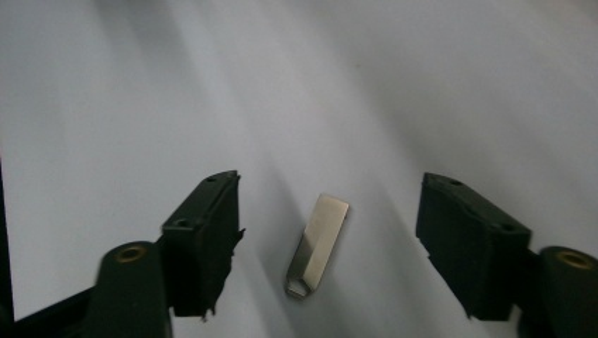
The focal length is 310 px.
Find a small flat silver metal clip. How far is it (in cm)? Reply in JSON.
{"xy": [320, 244], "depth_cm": 11.4}
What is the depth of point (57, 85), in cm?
15.7
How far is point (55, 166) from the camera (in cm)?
13.9
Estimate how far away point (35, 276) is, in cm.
12.2
